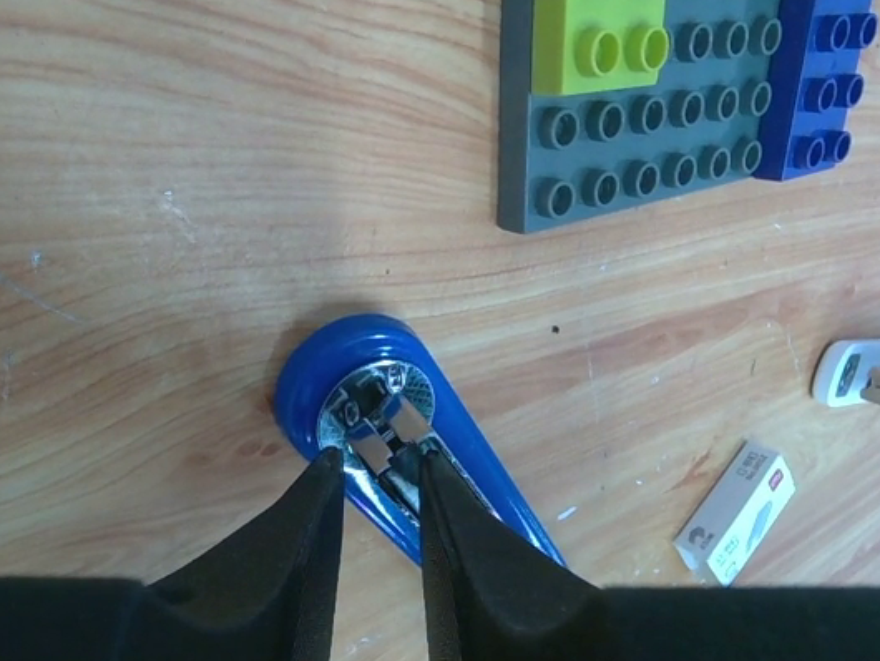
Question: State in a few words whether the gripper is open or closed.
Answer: Partly open

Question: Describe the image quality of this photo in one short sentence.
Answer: The photo is evenly lit but slightly soft, so fine print is hard to read.

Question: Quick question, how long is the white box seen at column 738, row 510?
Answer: 6.0 cm end to end.

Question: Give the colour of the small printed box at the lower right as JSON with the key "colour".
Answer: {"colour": "white"}

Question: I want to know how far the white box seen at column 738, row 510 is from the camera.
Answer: That's 28.1 cm.

